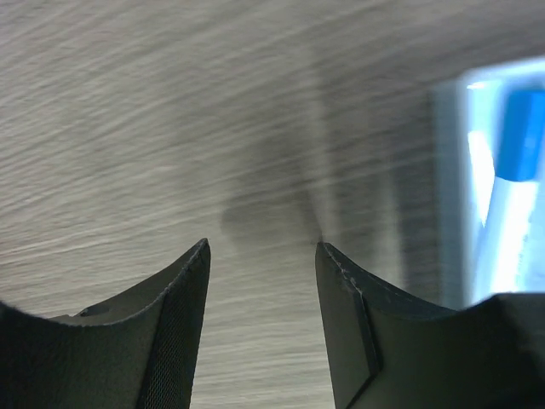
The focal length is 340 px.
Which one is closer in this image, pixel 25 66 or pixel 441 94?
pixel 441 94

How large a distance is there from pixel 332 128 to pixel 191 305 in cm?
8.7

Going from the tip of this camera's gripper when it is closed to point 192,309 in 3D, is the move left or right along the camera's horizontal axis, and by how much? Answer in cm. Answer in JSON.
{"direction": "left", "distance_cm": 2.3}

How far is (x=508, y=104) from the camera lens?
12.0 centimetres

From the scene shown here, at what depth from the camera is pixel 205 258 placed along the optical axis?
13.5 cm

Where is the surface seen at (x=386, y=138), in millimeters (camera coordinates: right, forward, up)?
(46, 135, 28)

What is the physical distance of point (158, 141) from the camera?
0.155 meters

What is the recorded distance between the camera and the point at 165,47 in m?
0.141

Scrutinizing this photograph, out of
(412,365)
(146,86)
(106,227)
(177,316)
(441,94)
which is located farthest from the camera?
(106,227)

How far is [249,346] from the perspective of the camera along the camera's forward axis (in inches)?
7.11

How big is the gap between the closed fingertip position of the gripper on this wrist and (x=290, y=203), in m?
0.023

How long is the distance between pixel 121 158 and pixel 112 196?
21mm

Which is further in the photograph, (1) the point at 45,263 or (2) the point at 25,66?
(1) the point at 45,263

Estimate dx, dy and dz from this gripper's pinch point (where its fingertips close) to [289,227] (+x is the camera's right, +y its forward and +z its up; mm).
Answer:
(11, 6, 9)

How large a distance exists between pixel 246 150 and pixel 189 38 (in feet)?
0.169

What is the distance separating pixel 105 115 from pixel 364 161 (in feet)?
0.396

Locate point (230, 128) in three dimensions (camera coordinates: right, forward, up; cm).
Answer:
(-1.9, 14.6, 3.4)

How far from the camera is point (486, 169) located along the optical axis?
0.129 meters

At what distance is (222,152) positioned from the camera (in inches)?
5.92

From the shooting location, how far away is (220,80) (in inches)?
5.56

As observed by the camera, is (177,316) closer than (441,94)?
Yes

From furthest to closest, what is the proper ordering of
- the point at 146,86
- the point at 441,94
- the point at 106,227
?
the point at 106,227, the point at 146,86, the point at 441,94

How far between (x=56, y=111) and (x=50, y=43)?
30mm

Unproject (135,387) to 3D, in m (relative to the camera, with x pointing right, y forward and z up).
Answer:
(-0.027, 0.066, -0.036)

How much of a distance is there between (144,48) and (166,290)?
0.357 ft

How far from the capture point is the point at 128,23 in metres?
0.141

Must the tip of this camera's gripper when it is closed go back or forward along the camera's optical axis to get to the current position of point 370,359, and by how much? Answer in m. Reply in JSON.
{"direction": "back", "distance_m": 0.075}
